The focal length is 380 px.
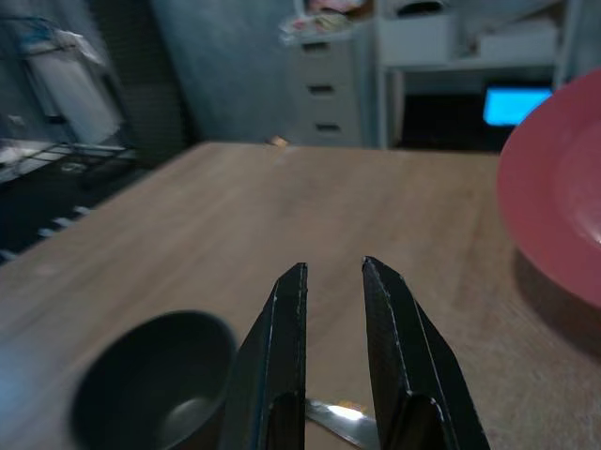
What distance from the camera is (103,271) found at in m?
0.46

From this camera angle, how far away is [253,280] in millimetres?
386

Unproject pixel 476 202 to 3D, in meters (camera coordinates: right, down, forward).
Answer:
(0.183, -0.019, 0.414)

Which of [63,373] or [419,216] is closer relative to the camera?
[63,373]

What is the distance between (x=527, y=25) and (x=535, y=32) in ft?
0.14

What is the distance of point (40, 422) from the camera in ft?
0.96

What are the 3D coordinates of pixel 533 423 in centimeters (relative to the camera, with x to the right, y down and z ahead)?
(13.1, 11.8, 22.2)

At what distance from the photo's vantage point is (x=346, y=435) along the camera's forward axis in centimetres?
23.6

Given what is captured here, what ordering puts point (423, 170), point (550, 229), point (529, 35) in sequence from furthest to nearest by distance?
1. point (529, 35)
2. point (423, 170)
3. point (550, 229)

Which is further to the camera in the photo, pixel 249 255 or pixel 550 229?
pixel 249 255

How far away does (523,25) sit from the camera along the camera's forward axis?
3.518 feet

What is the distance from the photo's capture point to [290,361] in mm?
70

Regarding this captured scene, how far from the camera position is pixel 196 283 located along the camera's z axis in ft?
1.32

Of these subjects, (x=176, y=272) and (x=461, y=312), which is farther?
(x=176, y=272)

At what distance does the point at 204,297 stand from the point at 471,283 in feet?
0.81

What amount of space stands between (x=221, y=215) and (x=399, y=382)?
18.57 inches

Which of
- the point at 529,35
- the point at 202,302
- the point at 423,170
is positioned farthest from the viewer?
the point at 529,35

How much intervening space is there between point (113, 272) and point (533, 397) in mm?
430

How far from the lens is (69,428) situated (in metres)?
0.20

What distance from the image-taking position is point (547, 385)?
23.8 cm

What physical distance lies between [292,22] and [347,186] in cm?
102.6

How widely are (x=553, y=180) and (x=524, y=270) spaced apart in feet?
0.25

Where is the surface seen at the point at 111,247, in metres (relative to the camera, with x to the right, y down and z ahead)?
(-0.258, 0.037, 0.501)
